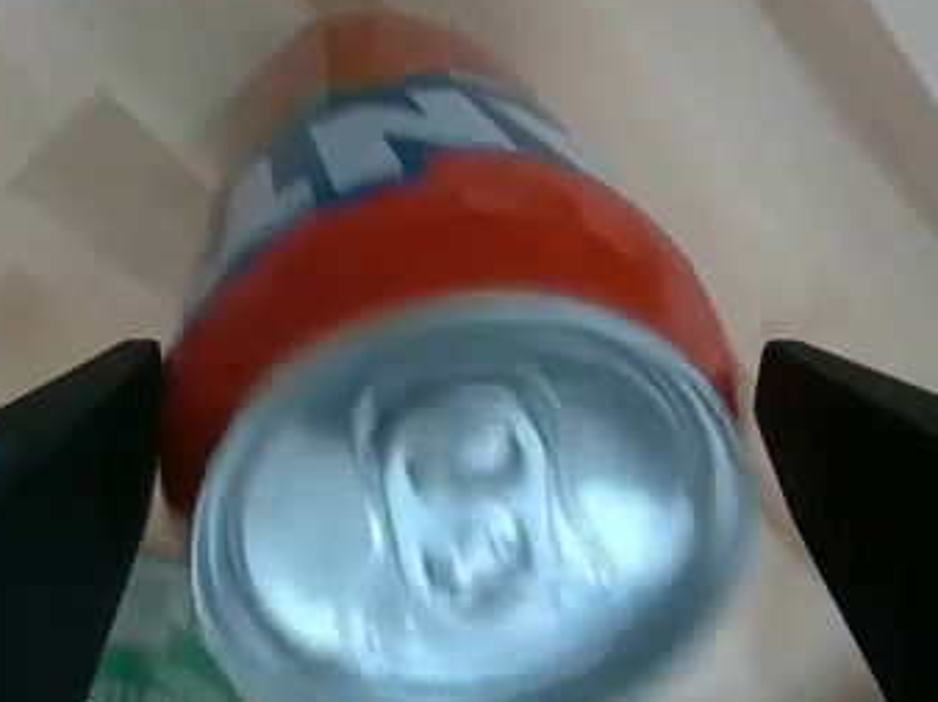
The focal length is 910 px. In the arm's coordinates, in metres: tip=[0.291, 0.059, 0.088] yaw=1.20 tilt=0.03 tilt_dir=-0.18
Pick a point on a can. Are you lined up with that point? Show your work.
Can: at (456, 481)
Going straight down, the gripper lands at: (487, 386)
Error right in the image ≈ -0.006 m
Error up in the image ≈ 0.007 m, after correcting for the viewing angle (in raw pixels, the point is below the landing spot)
Image right, in the arm's axes = (cos(yaw), sin(yaw)) = (cos(1.20), sin(1.20)) = (0.362, 0.932)
Image up, in the arm's axes = (-sin(yaw), cos(yaw)) = (-0.932, 0.362)
Move = error right × image right + error up × image up = -0.006 × (0.362, 0.932) + 0.007 × (-0.932, 0.362) = (-0.009, -0.003) m
Target = tip + move = (0.291, 0.059) + (-0.009, -0.003) = (0.282, 0.056) m
Distance to move = √((-0.009)² + (-0.003)²) = 0.009 m
Lined up (within 0.02 m)? 0.009 < 0.02, so yes
